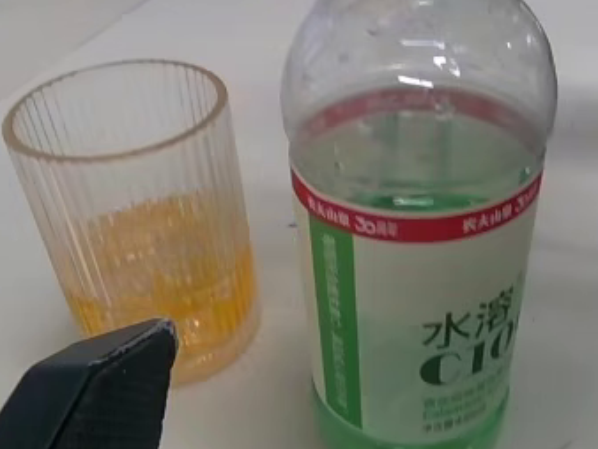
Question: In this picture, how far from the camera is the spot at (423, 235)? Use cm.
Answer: The spot at (423, 235) sits about 16 centimeters away.

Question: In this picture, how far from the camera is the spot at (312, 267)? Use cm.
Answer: The spot at (312, 267) sits about 18 centimeters away.

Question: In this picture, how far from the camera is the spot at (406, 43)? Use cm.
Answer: The spot at (406, 43) sits about 15 centimeters away.

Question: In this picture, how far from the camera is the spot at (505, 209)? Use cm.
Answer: The spot at (505, 209) sits about 16 centimeters away.

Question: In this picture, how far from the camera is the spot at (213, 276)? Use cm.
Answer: The spot at (213, 276) sits about 24 centimeters away.

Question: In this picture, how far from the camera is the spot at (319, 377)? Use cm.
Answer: The spot at (319, 377) sits about 20 centimeters away.

